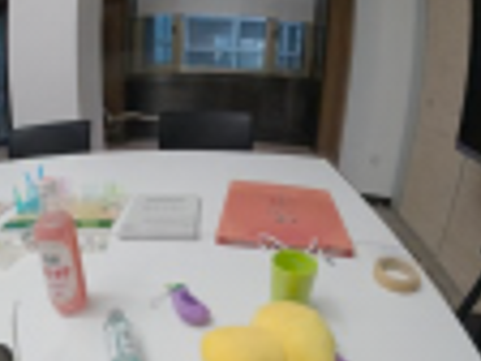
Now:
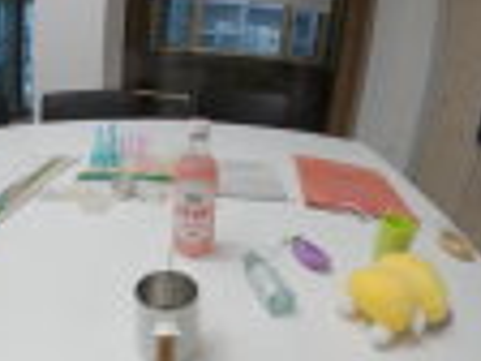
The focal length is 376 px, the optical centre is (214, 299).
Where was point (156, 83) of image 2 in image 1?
[143, 105]
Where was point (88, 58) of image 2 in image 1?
[62, 87]
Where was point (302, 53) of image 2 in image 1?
[290, 65]
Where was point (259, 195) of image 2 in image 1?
[166, 235]
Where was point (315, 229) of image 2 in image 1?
[213, 272]
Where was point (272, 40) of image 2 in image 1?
[256, 54]
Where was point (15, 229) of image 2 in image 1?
out of view
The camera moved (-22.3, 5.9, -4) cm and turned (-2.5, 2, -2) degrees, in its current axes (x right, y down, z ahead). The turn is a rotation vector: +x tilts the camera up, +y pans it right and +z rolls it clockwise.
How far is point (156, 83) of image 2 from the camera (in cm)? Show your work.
In image 1: (143, 105)
Lens distortion: too large to triangulate
Depth ≈ 434.8 cm
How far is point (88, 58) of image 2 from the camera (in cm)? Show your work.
In image 1: (62, 87)
Lens distortion: too large to triangulate
Depth ≈ 232.8 cm
